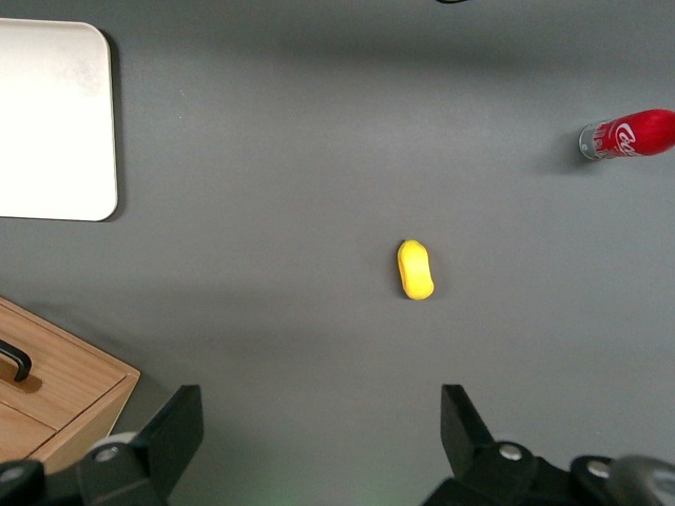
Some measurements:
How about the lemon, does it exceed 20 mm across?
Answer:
yes
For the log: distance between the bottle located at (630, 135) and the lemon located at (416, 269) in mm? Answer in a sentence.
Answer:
That's roughly 296 mm.
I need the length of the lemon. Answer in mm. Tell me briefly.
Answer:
About 87 mm.
